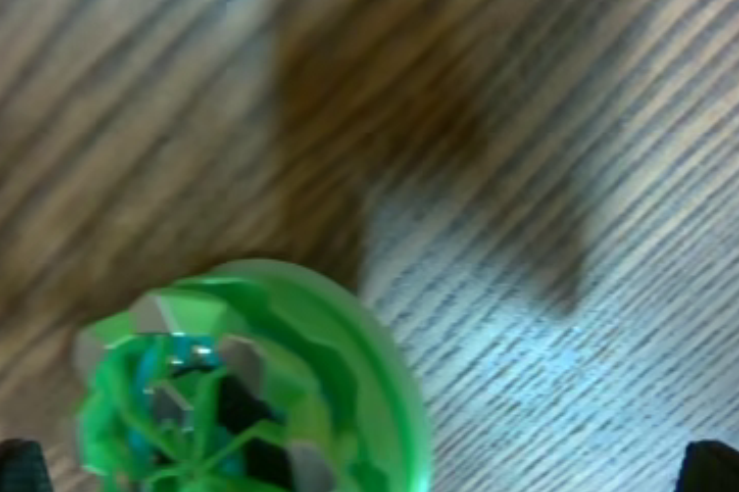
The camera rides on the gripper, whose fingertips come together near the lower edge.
Prompt: How far left or right should I steer the arm to line up with the green toy?
Response: Left 0.5 inches

Prompt: Find how much the green toy is above or below the end effector axis, per the wrist camera.
Response: Up 0.5 inches

